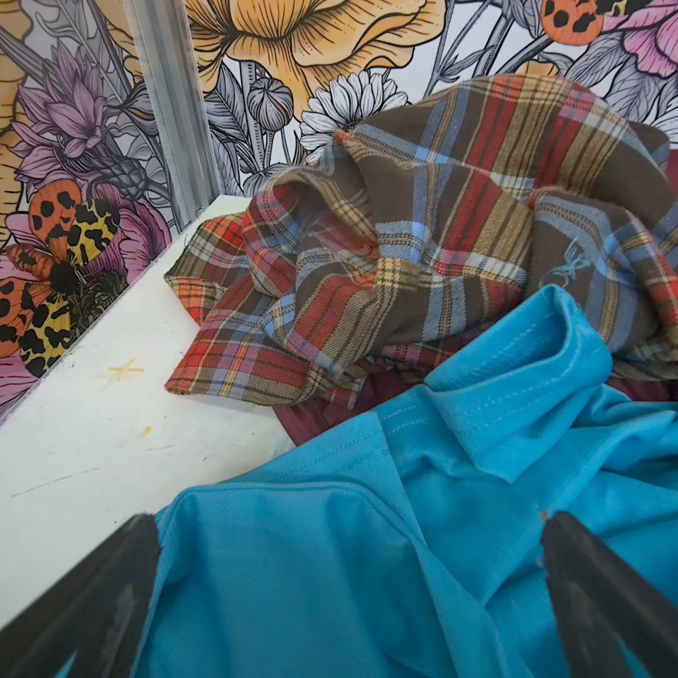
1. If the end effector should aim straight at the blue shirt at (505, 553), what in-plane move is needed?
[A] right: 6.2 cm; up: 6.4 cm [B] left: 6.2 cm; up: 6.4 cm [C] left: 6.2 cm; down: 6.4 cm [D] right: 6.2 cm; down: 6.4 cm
D
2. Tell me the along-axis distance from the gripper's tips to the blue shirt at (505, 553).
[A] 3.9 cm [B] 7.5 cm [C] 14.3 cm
A
